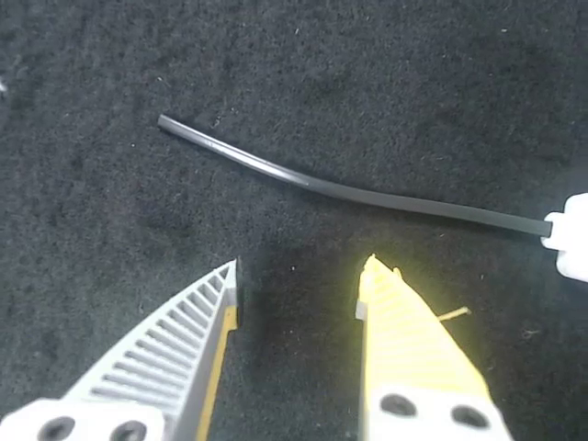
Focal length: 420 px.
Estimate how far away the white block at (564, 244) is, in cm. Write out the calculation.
Actual size: about 2.2 cm
Opposite edges: (564, 205), (564, 276)
Size in pixels = 276 - 205 = 71 px
Depth = focal length * actual size / size in pixels = 420 * 2.2 / 71 = 13.0 cm
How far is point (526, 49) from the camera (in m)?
0.137
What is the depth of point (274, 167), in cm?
13.3
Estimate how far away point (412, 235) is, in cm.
13.4
